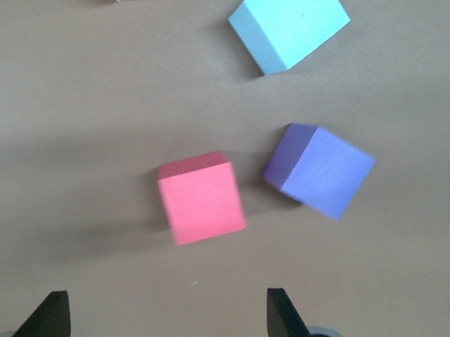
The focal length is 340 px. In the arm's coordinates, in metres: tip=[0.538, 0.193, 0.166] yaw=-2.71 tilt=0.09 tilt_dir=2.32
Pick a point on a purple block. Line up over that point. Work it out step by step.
Purple block: pixel (318, 171)
Spot straight below the gripper: (171, 216)
Error right in the image ≈ 0.121 m
Error up in the image ≈ 0.036 m
Image right, in the arm's axes = (cos(yaw), sin(yaw)) = (cos(-2.71), sin(-2.71)) = (-0.908, -0.418)
Image up, in the arm's axes = (-sin(yaw), cos(yaw)) = (0.418, -0.908)
Move = error right * image right + error up * image up = 0.121 * (-0.908, -0.418) + 0.036 * (0.418, -0.908) = (-0.095, -0.083) m
Goal = tip + move = (0.538, 0.193) + (-0.095, -0.083) = (0.443, 0.110) m
Distance to move = sqrt((-0.095)^2 + (-0.083)^2) = 0.126 m
Already lined up (within 0.02 m)? 0.126 >= 0.02, so no
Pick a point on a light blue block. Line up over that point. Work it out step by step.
Light blue block: pixel (290, 16)
Spot straight below the gripper: (171, 216)
Error right in the image ≈ 0.091 m
Error up in the image ≈ 0.154 m
Image right, in the arm's axes = (cos(yaw), sin(yaw)) = (cos(-2.71), sin(-2.71)) = (-0.908, -0.418)
Image up, in the arm's axes = (-sin(yaw), cos(yaw)) = (0.418, -0.908)
Move = error right * image right + error up * image up = 0.091 * (-0.908, -0.418) + 0.154 * (0.418, -0.908) = (-0.018, -0.178) m
Goal = tip + move = (0.538, 0.193) + (-0.018, -0.178) = (0.520, 0.015) m
Distance to move = sqrt((-0.018)^2 + (-0.178)^2) = 0.179 m
Already lined up (within 0.02 m)? 0.179 >= 0.02, so no
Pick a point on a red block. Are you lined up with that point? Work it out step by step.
Red block: pixel (202, 200)
Spot straight below the gripper: (171, 216)
Error right in the image ≈ 0.025 m
Error up in the image ≈ 0.013 m
Image right, in the arm's axes = (cos(yaw), sin(yaw)) = (cos(-2.71), sin(-2.71)) = (-0.908, -0.418)
Image up, in the arm's axes = (-sin(yaw), cos(yaw)) = (0.418, -0.908)
Move = error right * image right + error up * image up = 0.025 * (-0.908, -0.418) + 0.013 * (0.418, -0.908) = (-0.017, -0.022) m
Goal = tip + move = (0.538, 0.193) + (-0.017, -0.022) = (0.521, 0.171) m
Distance to move = sqrt((-0.017)^2 + (-0.022)^2) = 0.028 m
Lined up (within 0.02 m)? 0.028 >= 0.02, so no
